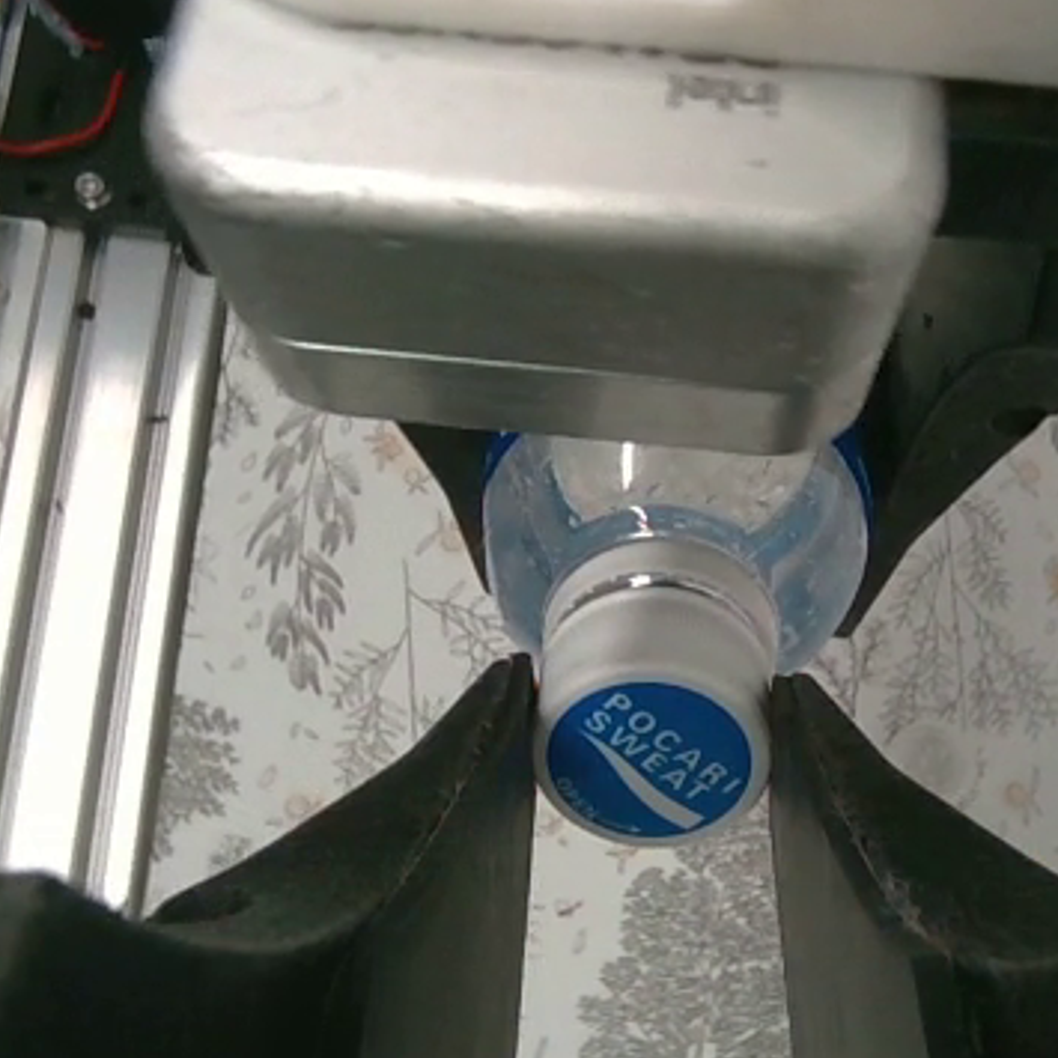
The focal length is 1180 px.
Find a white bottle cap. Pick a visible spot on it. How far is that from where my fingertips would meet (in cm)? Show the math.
Where the fingertips would meet: at (656, 697), depth: about 14.9 cm
White bottle cap: at (660, 627), depth: about 14.0 cm
Ahead = object depth - fingertip depth = 14.0 - 14.9 = -0.9 cm
Right of the fingertips: about 0.1 cm
Down from the fingertips: about -1.0 cm
Total distance = sqrt(ahead^2 + right^2 + down^2) = sqrt((-0.9)^2 + 0.1^2 + (-1.0)^2) = 1.3 cm
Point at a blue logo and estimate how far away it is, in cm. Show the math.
Position in the image: (648, 758)
Opposite edges: (546, 761), (752, 761)
Apparent size = 752 - 546 = 206 px
Real size: about 2.4 cm
Depth = focal length * real size / apparent size = 1180 * 2.4 / 206 = 13.7 cm
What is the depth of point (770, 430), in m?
0.08
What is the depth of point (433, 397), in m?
0.08
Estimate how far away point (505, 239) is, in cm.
6.0
